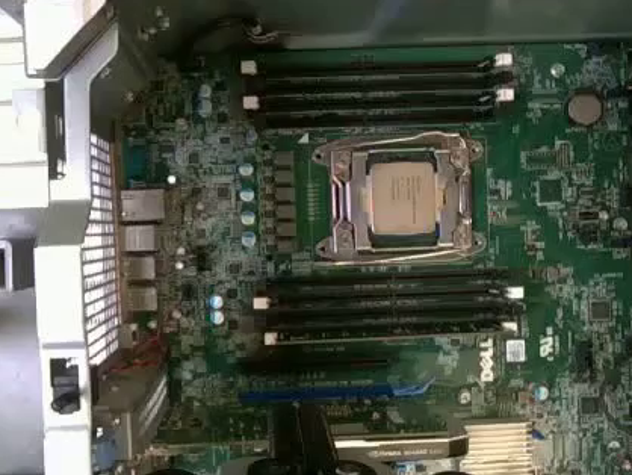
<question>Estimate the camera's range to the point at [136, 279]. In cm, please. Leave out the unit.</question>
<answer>33.4</answer>
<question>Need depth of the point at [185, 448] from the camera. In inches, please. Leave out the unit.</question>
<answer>11.1</answer>
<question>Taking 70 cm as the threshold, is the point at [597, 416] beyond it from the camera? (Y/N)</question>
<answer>N</answer>
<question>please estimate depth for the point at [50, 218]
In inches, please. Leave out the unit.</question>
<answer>8.2</answer>
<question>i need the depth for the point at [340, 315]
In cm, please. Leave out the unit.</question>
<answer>35.8</answer>
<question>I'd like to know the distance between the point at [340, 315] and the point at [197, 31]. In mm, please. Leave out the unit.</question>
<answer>180</answer>
